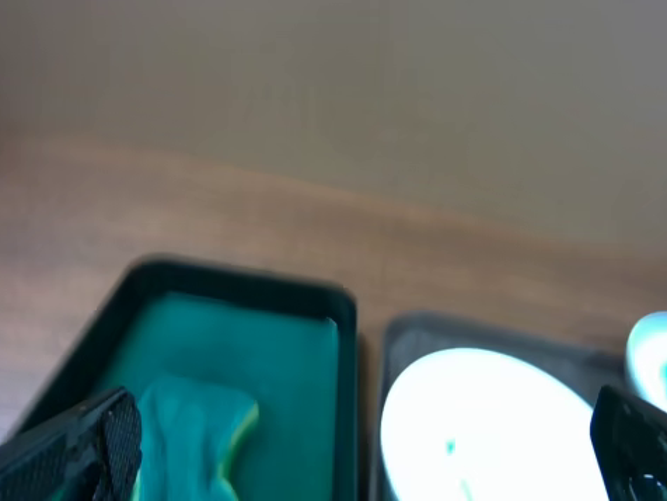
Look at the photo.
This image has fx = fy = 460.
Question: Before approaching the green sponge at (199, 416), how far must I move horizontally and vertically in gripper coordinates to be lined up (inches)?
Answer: The gripper should go 4.0 in left and 5.5 in down.

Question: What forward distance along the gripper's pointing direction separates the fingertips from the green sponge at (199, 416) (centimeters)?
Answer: Looks like 13.1 cm.

